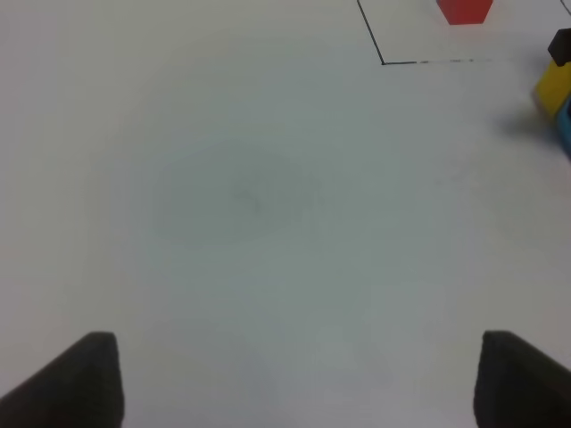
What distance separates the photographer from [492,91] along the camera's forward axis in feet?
1.752

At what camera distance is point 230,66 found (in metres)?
0.519

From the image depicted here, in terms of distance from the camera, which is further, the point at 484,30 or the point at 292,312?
the point at 484,30

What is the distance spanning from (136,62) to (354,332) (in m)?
0.325

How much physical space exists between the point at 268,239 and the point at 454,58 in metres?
0.307

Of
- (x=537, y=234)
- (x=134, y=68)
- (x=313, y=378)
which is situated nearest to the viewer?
(x=313, y=378)

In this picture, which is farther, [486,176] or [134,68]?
[134,68]

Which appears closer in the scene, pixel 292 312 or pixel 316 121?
pixel 292 312

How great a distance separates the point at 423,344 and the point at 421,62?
31.4cm

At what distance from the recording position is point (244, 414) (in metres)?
0.317

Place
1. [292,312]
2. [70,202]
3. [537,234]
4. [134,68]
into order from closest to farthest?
[292,312]
[70,202]
[537,234]
[134,68]

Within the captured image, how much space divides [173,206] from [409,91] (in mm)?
259

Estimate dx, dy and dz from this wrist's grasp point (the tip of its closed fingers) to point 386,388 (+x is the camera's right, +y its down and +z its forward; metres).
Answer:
(0.056, 0.075, 0.211)

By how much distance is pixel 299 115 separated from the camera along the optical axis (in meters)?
0.485

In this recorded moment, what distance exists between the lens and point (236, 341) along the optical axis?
344 millimetres

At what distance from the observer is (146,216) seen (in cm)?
39.9

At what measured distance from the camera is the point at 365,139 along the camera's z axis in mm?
474

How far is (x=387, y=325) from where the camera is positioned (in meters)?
0.362

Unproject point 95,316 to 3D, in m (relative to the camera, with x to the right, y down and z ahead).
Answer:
(-0.123, 0.063, 0.346)

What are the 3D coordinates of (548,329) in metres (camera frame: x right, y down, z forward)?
(0.176, 0.077, 0.372)

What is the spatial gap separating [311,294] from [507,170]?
0.217 meters

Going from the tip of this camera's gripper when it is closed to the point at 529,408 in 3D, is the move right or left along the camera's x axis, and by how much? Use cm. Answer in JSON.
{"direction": "right", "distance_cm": 3.7}

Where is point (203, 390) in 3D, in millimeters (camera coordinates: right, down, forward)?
(-51, 103, 323)

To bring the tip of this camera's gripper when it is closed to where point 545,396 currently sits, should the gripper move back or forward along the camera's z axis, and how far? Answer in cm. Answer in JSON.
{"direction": "back", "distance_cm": 3.2}

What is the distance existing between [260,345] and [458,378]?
244 millimetres

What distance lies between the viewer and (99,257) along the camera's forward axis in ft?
1.224

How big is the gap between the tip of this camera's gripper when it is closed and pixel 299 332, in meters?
0.233
